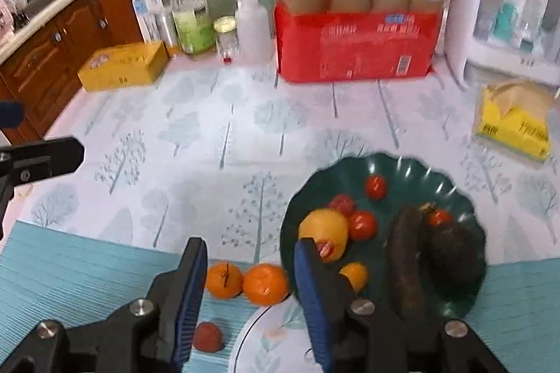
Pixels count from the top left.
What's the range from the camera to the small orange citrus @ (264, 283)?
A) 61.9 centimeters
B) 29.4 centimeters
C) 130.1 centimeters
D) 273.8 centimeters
B
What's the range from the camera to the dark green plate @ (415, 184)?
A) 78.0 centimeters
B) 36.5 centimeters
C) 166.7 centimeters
B
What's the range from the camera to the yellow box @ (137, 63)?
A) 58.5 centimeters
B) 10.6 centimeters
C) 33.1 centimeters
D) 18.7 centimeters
A
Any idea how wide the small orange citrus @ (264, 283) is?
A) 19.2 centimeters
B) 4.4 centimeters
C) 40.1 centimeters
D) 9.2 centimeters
B
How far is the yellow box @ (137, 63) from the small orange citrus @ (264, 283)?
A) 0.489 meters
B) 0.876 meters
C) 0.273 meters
A
